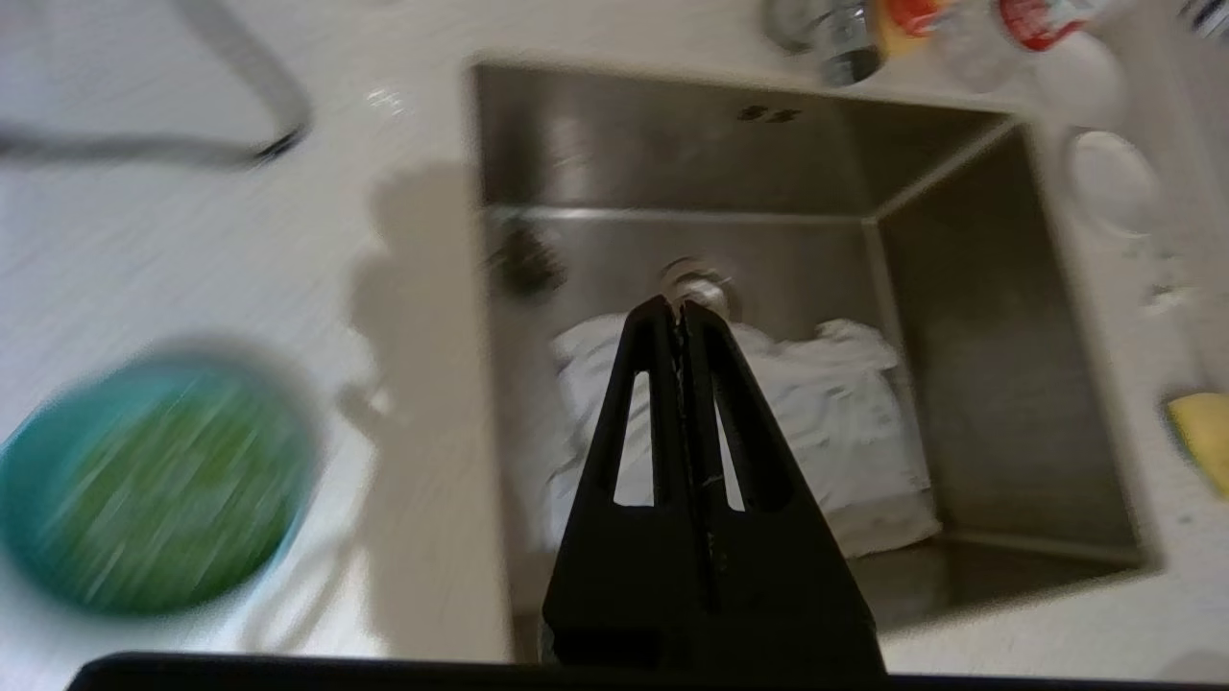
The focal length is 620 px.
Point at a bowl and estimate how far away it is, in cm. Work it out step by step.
Position in the image: (145, 484)
Edge pixels: (106, 375), (203, 602)
Size in pixels = √((203 − 106)² + (602 − 375)²) = 247 px
True size ≈ 12.5 cm
Depth = focal length × true size ÷ size in pixels = 620 × 12.5 ÷ 247 = 31.4 cm
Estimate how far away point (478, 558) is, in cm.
34.3
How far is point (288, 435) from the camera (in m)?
0.328
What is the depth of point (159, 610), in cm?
28.6
